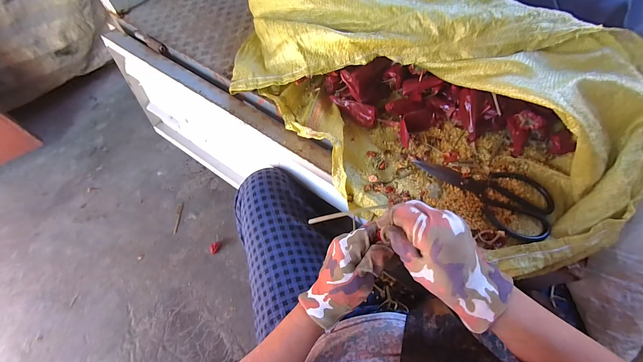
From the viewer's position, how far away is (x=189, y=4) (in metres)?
0.664

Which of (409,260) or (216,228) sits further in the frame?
(216,228)

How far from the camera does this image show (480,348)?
0.270 m

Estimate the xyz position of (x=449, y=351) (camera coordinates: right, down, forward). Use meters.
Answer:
(0.130, 0.173, 0.282)

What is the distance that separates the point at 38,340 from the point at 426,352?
3.941 feet

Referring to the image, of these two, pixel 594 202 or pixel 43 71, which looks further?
pixel 43 71

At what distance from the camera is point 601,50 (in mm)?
373

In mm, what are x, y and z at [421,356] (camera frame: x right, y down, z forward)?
(101, 176, 279)

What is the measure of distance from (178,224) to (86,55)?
1.050 m

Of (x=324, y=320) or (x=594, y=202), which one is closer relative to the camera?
(x=324, y=320)

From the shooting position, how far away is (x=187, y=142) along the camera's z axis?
85.2 centimetres

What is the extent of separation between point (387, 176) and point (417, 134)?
0.098 metres

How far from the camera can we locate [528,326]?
0.248 m

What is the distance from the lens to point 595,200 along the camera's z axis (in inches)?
13.93

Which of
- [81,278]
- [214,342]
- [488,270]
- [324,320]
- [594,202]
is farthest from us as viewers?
[81,278]

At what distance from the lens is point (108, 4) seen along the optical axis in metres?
0.636

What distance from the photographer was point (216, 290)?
0.885 m

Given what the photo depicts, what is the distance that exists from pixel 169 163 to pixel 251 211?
0.877 meters

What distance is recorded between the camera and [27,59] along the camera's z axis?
3.956 feet

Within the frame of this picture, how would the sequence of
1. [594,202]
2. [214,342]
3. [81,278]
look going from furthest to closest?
[81,278]
[214,342]
[594,202]

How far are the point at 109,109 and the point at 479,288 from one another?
5.782 ft

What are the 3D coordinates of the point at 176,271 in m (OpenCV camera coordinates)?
(-0.485, 0.302, 0.925)

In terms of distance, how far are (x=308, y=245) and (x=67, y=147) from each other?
1.461m
